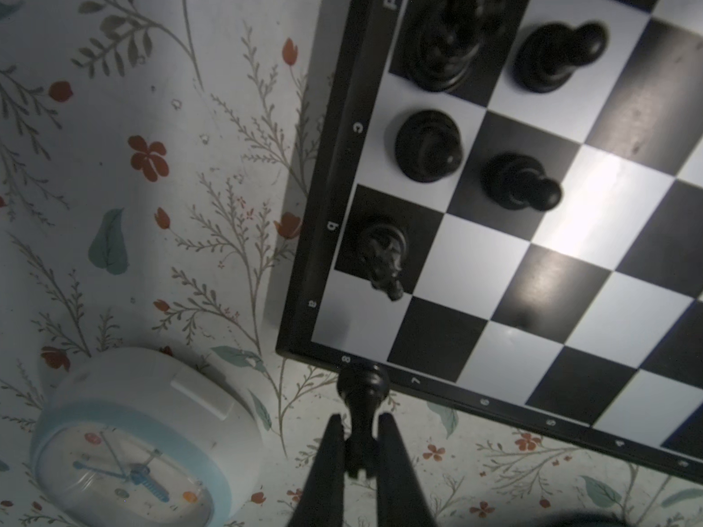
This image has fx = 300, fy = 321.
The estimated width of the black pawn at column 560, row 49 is 0.015 m.
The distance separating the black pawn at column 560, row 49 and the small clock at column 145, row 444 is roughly 0.190 m.
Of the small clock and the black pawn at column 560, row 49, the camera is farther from the small clock.
